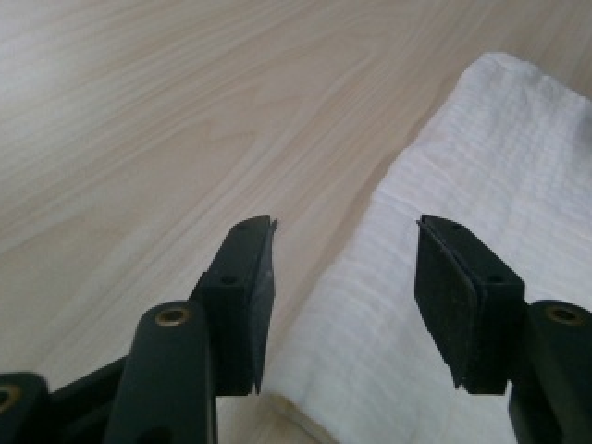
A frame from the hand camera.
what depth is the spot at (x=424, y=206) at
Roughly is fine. 19 cm.
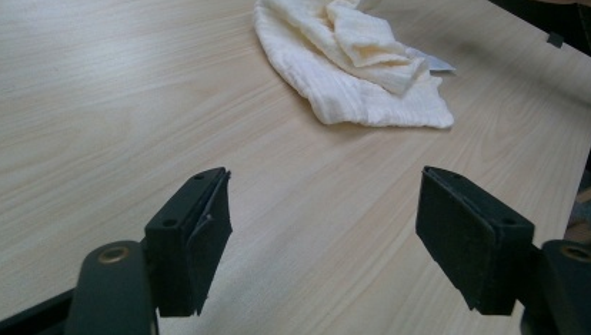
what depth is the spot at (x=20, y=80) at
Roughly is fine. 19 cm.
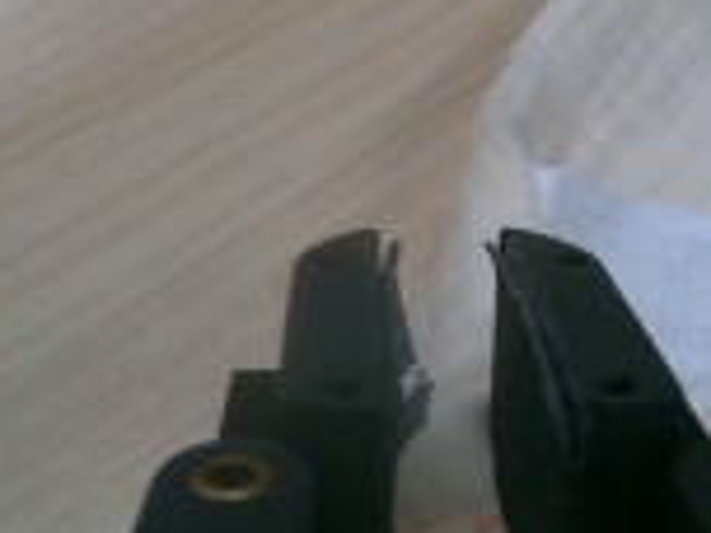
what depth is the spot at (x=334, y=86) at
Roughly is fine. 17 cm.
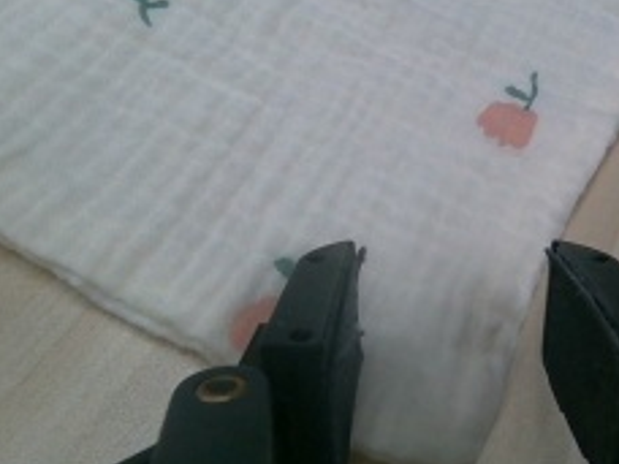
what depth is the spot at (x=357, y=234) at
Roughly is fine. 13 cm.
